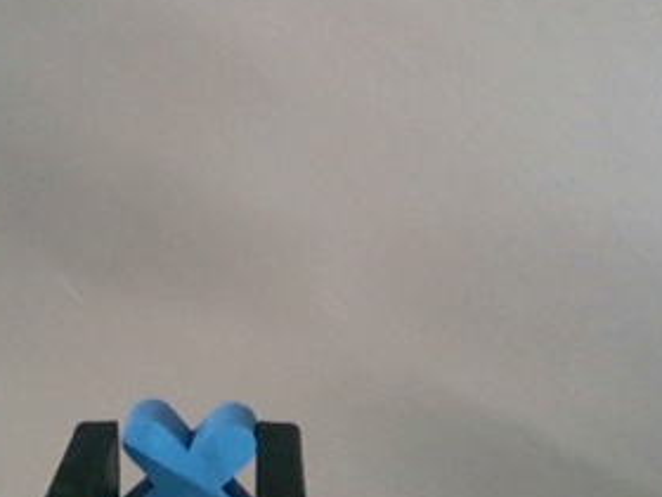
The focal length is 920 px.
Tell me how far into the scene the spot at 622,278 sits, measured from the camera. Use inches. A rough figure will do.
Approximately 10 inches

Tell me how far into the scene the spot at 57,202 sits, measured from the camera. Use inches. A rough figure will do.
Approximately 10 inches

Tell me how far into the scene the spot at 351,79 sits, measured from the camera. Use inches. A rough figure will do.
Approximately 10 inches

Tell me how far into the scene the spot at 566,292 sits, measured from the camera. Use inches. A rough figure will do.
Approximately 10 inches

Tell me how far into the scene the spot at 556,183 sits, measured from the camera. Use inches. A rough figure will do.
Approximately 10 inches

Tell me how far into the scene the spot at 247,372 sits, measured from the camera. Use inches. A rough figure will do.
Approximately 10 inches

